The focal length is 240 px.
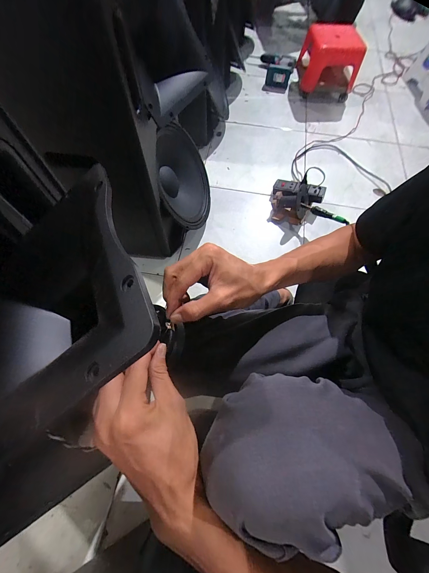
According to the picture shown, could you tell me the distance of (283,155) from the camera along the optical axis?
3.104 feet

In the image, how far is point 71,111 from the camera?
36.9 centimetres

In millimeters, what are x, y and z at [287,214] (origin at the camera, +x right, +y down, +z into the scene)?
(248, -245, 801)

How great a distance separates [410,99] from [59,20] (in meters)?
1.54

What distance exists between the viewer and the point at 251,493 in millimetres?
139

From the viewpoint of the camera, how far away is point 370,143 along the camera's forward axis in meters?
1.01

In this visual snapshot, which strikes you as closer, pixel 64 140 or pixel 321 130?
pixel 64 140

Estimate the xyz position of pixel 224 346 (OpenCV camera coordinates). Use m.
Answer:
(0.013, 0.078, 0.305)

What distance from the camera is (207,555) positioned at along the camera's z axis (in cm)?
17.9

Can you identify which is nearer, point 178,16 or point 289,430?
point 289,430

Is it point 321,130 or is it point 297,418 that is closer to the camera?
point 297,418

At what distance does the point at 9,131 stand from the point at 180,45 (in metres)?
0.53

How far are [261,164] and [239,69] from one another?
0.61m

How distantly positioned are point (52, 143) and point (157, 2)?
33.4 cm

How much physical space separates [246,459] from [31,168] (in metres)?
0.32

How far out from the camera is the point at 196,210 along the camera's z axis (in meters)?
0.74

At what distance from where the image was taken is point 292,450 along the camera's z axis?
0.14m

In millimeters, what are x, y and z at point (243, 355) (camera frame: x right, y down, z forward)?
(38, 90, 307)

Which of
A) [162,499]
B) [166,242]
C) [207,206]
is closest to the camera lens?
[162,499]

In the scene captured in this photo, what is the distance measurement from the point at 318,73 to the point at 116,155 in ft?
3.74

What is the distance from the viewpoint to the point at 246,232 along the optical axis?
2.638 ft

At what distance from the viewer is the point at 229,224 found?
2.660ft

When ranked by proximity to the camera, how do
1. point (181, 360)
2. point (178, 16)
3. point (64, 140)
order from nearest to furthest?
point (181, 360) → point (64, 140) → point (178, 16)
